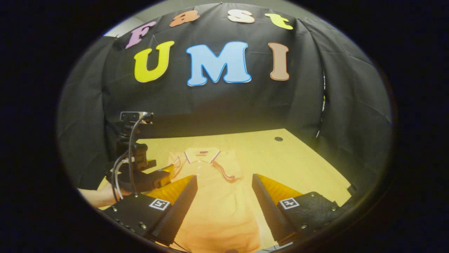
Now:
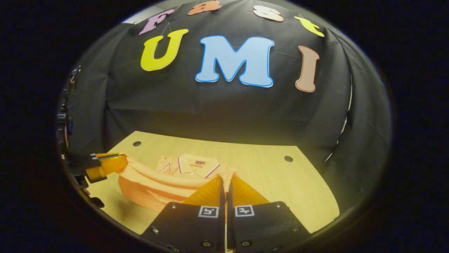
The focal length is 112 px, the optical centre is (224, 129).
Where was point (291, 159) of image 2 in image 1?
[281, 139]
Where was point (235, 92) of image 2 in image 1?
[222, 90]
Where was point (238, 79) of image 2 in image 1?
[223, 80]
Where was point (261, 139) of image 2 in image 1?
[251, 127]
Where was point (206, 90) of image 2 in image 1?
[197, 92]
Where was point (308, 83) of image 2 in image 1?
[282, 72]
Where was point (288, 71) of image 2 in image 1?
[262, 66]
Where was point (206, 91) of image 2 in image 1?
[198, 93]
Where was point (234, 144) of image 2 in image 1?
[229, 134]
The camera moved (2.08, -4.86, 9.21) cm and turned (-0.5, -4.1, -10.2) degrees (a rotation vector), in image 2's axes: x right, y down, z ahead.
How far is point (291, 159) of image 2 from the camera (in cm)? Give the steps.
Match in image 1: (281, 139)
Lens distortion: too large to triangulate
Estimated depth ≈ 46.6 cm
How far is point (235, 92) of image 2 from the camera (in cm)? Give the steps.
Match in image 1: (222, 90)
Lens distortion: too large to triangulate
Estimated depth ≈ 46.1 cm
